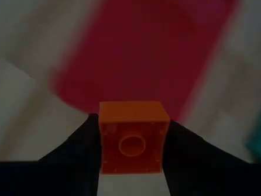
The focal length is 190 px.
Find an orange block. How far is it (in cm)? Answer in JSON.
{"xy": [133, 138], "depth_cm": 8.4}
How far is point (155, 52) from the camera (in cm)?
24.6
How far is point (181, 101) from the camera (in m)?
0.25
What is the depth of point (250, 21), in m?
0.27
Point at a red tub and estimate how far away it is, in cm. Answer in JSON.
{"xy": [159, 50], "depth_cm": 24.7}
